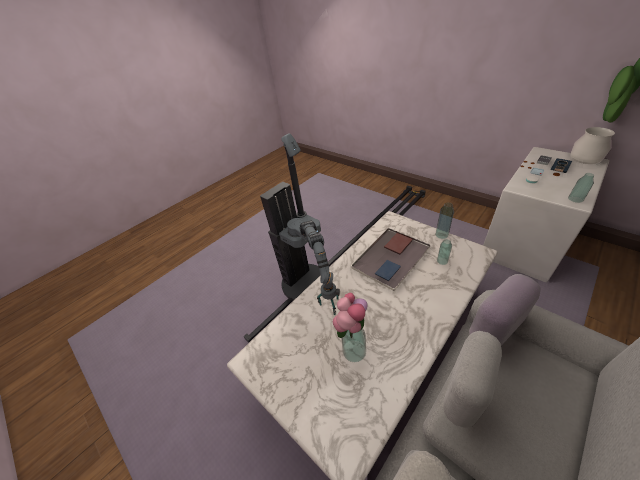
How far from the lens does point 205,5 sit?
12.352 feet

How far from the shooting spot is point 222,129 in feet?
15.05

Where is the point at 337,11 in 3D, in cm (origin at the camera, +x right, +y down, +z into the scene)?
(21.6, -282.4, 355.5)

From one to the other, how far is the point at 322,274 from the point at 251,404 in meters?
1.23

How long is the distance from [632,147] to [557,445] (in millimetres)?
2650

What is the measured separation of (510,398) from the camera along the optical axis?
5.124ft

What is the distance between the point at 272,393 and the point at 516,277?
5.199ft

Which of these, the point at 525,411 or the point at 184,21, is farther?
the point at 184,21

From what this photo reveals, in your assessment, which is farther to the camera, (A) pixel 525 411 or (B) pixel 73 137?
(B) pixel 73 137

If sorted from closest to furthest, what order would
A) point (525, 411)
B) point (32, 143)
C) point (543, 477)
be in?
1. point (543, 477)
2. point (525, 411)
3. point (32, 143)

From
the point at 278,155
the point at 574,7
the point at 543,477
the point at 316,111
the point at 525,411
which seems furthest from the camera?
the point at 278,155

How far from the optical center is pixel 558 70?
2.55m

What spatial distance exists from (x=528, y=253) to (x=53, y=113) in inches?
196.85

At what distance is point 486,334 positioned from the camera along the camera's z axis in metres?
1.37

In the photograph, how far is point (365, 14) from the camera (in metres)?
3.36

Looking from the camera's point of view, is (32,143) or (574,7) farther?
(32,143)

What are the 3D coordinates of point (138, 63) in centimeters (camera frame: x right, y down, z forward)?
(-219.0, -213.0, 347.1)

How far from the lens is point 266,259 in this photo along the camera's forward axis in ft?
10.83

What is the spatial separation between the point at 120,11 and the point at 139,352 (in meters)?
3.63

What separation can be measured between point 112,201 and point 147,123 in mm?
1131

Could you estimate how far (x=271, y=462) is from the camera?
73.95 inches

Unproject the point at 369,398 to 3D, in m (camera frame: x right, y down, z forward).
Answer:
(0.287, 0.919, 1.668)

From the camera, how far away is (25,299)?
3281mm
